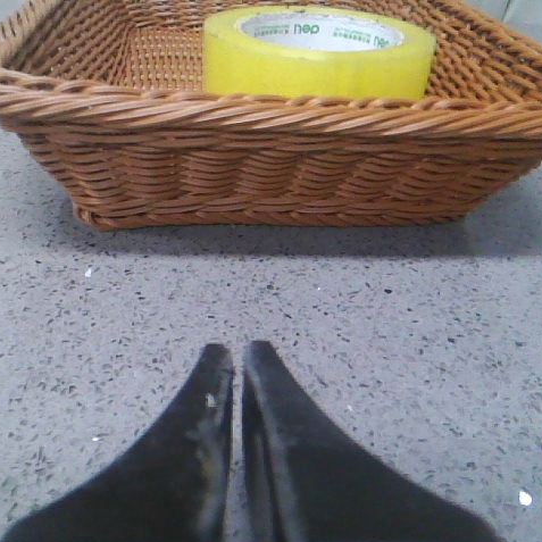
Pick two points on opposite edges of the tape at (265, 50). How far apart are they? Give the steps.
Physical span ≈ 10.4 cm
Edges: (204, 49), (432, 55)
Span in pixels = √((432 − 204)² + (55 − 49)²) = 228 px
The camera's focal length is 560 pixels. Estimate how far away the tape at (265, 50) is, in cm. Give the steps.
Depth = focal length × physical span / span in pixels = 560 × 10.4 / 228 = 25.5 cm
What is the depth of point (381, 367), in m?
0.183
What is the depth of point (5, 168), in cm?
27.6
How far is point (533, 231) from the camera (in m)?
0.257
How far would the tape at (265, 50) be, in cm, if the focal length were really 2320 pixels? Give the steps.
Depth = focal length × physical span / span in pixels = 2320 × 10.4 / 228 = 105.8 cm
